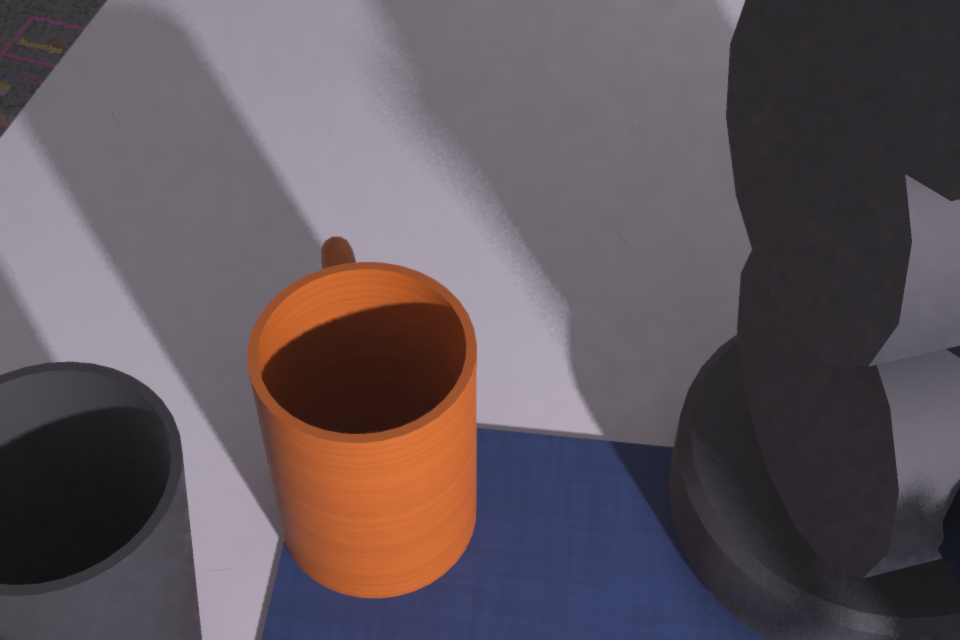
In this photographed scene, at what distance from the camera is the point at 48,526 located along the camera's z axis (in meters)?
0.423

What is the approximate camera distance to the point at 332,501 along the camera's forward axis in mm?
412

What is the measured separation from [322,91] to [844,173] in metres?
0.341

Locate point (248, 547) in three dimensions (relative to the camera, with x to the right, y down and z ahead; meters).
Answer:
(-0.078, 0.076, 0.470)

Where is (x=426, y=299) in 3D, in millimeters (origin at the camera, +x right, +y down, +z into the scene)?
(-16, -6, 428)

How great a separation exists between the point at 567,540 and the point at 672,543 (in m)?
0.035

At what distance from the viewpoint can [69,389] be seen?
389 mm

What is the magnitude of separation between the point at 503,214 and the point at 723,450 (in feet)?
0.522

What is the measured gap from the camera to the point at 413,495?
0.414 metres

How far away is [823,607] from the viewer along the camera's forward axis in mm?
418

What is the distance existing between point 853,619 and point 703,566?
2.09 inches

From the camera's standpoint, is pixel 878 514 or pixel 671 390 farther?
pixel 671 390

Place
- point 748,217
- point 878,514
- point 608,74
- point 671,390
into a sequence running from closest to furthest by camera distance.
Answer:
point 878,514, point 748,217, point 671,390, point 608,74

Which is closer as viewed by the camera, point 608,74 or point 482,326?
point 482,326

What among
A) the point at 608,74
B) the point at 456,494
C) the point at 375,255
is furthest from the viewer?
the point at 608,74

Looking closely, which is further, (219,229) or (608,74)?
(608,74)

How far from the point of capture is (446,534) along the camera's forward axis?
445mm

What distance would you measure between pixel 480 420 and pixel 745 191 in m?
0.163

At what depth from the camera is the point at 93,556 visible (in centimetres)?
44.2

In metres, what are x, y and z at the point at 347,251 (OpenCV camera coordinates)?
(-0.042, -0.022, 0.447)

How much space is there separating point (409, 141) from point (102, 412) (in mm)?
236

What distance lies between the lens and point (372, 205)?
22.43 inches

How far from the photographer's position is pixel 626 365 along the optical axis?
1.702ft
